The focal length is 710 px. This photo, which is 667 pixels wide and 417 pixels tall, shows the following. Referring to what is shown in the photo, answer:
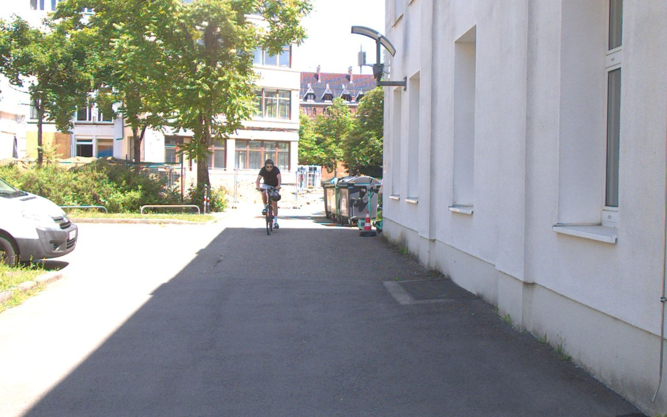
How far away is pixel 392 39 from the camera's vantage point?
16.0 metres

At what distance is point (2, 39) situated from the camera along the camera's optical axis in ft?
80.8

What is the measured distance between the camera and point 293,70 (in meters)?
59.9

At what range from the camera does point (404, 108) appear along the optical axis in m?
14.2

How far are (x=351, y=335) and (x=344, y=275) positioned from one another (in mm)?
3861

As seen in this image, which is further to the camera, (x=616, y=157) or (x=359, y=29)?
(x=359, y=29)

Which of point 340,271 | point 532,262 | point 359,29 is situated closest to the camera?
point 532,262

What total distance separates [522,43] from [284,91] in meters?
56.4

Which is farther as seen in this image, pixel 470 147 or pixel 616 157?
pixel 470 147

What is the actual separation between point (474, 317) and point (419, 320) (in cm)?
58

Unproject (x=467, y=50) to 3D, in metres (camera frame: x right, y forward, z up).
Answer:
(1.91, 9.96, 2.15)

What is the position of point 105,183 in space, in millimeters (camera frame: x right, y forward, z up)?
(-8599, 26717, 901)

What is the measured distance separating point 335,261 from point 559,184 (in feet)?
21.8

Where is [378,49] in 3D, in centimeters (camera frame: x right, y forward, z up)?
(90, 1380, 299)

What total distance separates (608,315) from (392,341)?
2.01 meters

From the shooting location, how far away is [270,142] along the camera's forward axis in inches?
2367

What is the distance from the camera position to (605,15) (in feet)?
19.9

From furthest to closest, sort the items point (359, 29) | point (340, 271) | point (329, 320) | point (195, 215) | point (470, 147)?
point (195, 215)
point (359, 29)
point (340, 271)
point (470, 147)
point (329, 320)

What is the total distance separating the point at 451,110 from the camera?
10.2 m

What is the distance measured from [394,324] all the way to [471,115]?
151 inches

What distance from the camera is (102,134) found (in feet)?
193

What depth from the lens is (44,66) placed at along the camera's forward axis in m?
24.9
